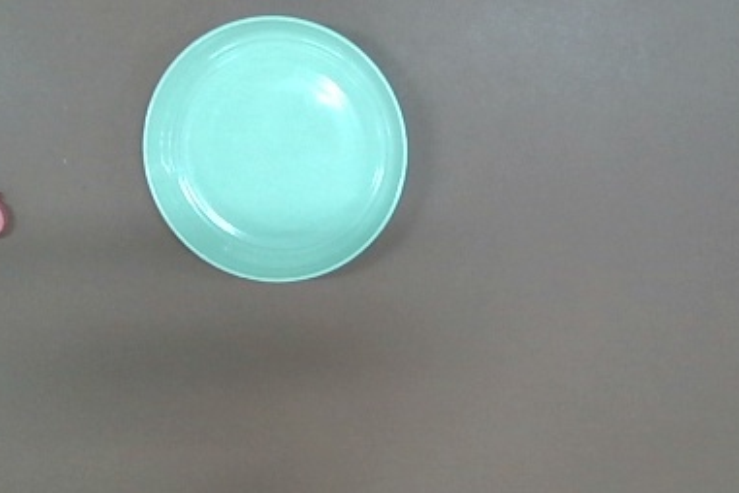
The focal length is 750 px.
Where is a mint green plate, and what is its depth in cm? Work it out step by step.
Pixel: (274, 134)
Edges: (275, 16), (275, 280)
Span in the image = 280 - 16 = 264 px
True span ≈ 19.9 cm
Distance = focal length × true span / span in the image = 750 × 19.9 / 264 = 56.5 cm
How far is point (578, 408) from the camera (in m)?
0.62
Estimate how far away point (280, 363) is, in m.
0.62
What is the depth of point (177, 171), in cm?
57.9
